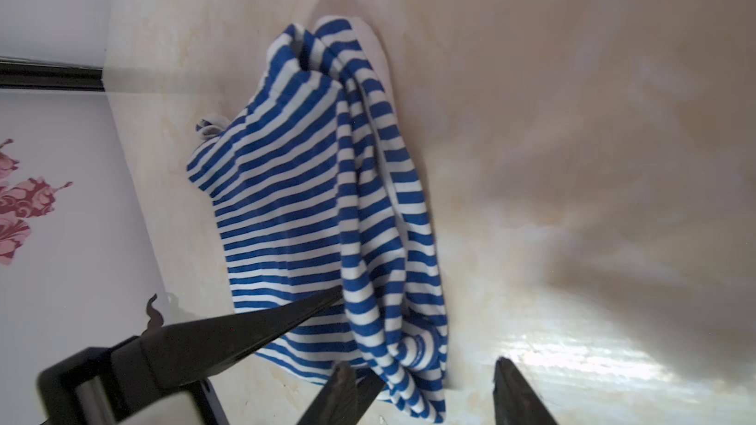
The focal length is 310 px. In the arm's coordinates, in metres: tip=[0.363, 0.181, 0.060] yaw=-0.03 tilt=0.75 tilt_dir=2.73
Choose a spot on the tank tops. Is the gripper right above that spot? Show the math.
Tank tops: at (289, 206)
Going straight down, the gripper lands at: (493, 311)
Gap right in the picture ≈ -0.131 m
Gap up in the picture ≈ 0.026 m
Picture right, in the arm's axes = (cos(yaw), sin(yaw)) = (cos(-0.03), sin(-0.03)) = (1.000, -0.030)
Picture up, in the arm's axes = (-sin(yaw), cos(yaw)) = (0.030, 1.000)
Move = gap right × picture right + gap up × picture up = -0.131 × (1.000, -0.030) + 0.026 × (0.030, 1.000) = (-0.130, 0.030) m
New position = tip + move = (0.363, 0.181) + (-0.130, 0.030) = (0.233, 0.211) m
Distance to move = √((-0.130)² + 0.030²) = 0.133 m
Lined up (within 0.02 m)? 0.133 ≥ 0.02, so no
